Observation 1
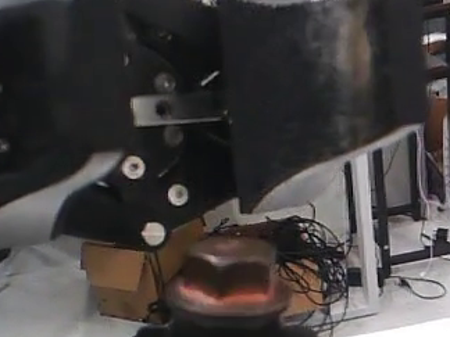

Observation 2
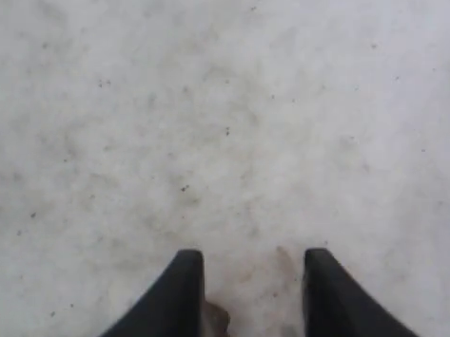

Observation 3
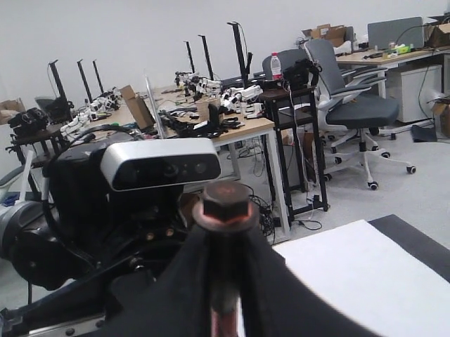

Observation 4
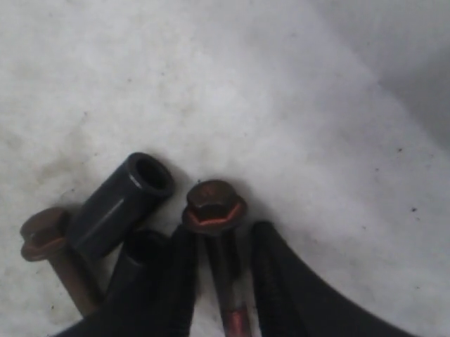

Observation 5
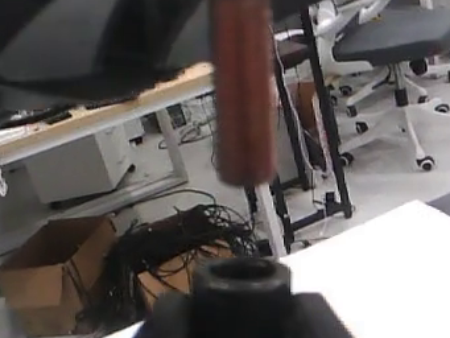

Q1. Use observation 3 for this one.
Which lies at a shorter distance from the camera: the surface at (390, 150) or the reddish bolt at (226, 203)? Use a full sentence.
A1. From the camera's viewpoint, the closer of the surface at (390, 150) and the reddish bolt at (226, 203) is the reddish bolt at (226, 203).

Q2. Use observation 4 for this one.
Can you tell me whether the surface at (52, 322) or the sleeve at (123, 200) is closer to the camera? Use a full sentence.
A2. For the surface at (52, 322) versus the sleeve at (123, 200), closer to the camera is the sleeve at (123, 200).

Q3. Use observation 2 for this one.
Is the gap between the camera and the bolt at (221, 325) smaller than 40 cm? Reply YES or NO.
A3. YES.

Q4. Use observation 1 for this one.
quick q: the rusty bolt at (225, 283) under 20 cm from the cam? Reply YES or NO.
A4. YES.

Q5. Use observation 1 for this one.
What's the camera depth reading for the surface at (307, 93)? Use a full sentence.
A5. From where the picture was taken, the surface at (307, 93) is about 13.7 cm away.

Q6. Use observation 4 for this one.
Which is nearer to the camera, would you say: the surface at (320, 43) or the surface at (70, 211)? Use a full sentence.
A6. Between the surface at (320, 43) and the surface at (70, 211), the one more in the foreground is the surface at (320, 43).

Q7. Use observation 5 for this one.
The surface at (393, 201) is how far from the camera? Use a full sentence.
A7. The camera is separated from the surface at (393, 201) by 227.4 cm.

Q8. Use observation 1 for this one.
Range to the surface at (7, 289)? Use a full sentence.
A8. The picture puts the surface at (7, 289) at a depth of 246.3 cm.

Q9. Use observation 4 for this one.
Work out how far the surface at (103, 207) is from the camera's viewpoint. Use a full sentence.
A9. The surface at (103, 207) sits 10.3 cm from the camera.

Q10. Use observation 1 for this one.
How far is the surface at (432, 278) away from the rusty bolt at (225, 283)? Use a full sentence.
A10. The distance from the surface at (432, 278) to the rusty bolt at (225, 283) is 208.5 cm.

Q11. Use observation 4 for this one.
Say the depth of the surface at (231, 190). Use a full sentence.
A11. The surface at (231, 190) is at a depth of 10.8 cm.

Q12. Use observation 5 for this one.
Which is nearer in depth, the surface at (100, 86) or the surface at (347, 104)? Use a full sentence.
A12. Checking the surface at (100, 86) against the surface at (347, 104), the one with less depth is the surface at (100, 86).

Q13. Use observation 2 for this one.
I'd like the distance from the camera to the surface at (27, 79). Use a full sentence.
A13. The surface at (27, 79) is at a depth of 16.8 cm.

